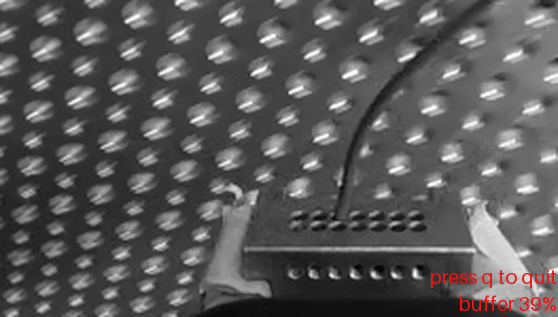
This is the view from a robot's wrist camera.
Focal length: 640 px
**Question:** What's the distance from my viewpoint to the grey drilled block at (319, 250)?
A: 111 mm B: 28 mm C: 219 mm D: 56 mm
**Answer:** A

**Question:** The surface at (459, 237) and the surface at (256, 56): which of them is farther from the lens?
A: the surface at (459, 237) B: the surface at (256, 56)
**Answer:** B

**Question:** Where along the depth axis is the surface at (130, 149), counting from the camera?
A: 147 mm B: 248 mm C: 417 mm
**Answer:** B

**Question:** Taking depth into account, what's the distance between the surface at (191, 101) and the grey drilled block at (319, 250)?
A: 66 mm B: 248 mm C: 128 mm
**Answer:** C

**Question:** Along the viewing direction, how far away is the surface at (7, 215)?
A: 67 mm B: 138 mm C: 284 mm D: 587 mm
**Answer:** C

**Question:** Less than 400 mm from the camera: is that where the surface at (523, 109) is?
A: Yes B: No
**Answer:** A

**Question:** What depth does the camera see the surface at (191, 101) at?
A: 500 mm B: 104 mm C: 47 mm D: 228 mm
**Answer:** D

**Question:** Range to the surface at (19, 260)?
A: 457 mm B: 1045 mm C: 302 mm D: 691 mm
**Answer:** C

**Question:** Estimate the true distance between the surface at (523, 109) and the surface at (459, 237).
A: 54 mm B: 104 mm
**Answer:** B

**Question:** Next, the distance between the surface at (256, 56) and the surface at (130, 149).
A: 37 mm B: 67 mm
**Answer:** B

